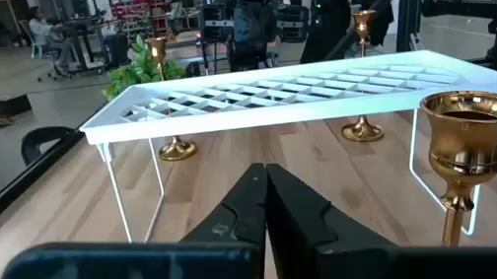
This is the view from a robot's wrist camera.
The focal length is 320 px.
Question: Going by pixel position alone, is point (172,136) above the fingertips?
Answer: Yes

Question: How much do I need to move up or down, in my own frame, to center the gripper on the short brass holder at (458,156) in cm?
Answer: 0.7cm up

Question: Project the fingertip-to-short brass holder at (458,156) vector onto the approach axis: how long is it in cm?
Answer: About 0.8cm

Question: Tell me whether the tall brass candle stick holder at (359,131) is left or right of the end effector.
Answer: Right

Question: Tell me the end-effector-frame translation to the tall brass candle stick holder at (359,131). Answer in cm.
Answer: 18.5cm to the right, 12.5cm down and 38.8cm forward

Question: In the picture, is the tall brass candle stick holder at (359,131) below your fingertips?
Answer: No

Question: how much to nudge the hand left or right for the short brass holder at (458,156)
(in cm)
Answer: 7.0cm to the right

